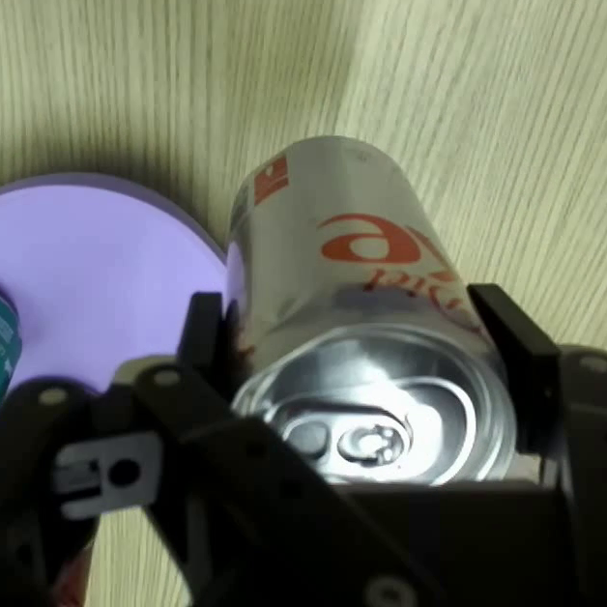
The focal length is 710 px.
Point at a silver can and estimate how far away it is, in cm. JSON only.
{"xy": [373, 368], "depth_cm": 12.7}
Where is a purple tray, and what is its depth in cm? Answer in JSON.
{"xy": [76, 241], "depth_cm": 29.8}
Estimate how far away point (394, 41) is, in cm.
24.4
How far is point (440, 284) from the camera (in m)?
0.14
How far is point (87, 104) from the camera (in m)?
0.26
